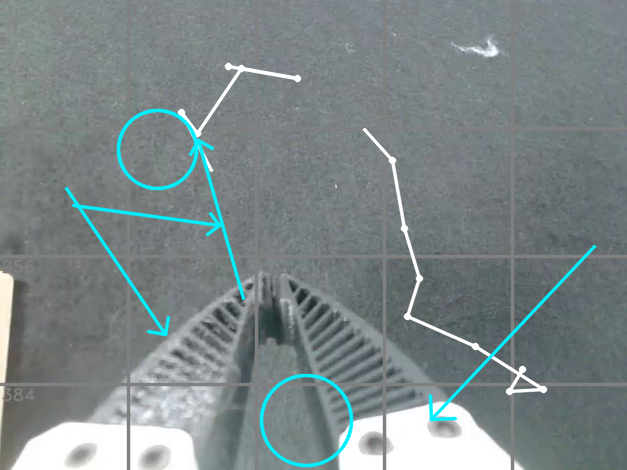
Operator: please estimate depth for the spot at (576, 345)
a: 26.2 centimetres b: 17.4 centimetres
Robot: b
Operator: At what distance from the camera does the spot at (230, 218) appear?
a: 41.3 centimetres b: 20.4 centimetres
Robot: b
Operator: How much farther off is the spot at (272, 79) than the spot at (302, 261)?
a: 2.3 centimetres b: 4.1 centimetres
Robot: b
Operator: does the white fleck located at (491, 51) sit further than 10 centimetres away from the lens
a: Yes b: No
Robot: a
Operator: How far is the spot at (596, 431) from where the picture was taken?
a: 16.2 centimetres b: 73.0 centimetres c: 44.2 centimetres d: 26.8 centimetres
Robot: a
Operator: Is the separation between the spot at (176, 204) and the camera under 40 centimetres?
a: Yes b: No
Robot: a
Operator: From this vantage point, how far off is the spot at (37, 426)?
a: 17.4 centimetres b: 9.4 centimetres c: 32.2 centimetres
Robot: a
